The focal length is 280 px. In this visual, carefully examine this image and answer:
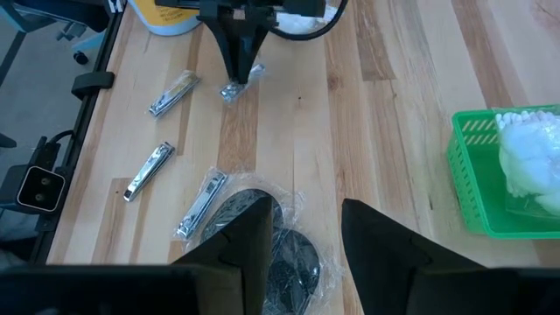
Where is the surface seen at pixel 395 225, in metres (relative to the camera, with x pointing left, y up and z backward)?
(-0.032, -0.019, -0.080)

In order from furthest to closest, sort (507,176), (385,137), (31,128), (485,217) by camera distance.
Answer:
1. (31,128)
2. (385,137)
3. (507,176)
4. (485,217)

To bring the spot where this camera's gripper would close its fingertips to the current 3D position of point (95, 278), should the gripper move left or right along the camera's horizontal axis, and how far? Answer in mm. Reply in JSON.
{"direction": "left", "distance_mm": 34}

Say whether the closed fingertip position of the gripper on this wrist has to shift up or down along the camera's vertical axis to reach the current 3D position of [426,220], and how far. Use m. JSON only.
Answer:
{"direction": "down", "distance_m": 0.043}

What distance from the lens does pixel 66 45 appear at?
1739 mm

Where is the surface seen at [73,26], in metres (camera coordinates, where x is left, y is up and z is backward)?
(0.848, 0.540, -1.152)

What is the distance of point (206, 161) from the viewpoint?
1.102 ft

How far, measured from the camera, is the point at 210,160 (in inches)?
13.23

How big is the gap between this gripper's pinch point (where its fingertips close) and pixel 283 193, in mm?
200

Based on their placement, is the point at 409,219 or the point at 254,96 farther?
the point at 254,96

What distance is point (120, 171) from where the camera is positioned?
0.345 meters

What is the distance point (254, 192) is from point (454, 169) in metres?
0.205

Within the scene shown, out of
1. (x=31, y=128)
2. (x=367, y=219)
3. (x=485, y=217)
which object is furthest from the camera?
(x=31, y=128)

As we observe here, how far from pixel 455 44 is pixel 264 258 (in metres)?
0.397

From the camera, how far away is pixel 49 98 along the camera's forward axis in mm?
1589

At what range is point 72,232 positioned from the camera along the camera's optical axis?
0.320 m

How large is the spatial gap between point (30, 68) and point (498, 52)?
89.91 inches

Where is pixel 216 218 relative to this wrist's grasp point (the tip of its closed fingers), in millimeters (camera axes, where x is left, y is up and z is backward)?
(78, -44, -191)

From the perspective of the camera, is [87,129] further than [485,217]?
Yes

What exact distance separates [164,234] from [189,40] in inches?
11.13

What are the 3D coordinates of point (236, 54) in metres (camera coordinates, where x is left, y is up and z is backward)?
(0.051, 0.120, -0.327)

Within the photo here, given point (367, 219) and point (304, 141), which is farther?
point (304, 141)

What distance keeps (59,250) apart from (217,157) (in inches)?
7.94

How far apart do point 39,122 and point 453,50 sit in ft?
6.278

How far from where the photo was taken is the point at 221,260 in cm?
6.0

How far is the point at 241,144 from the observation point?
339 mm

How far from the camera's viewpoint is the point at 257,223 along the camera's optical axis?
80mm
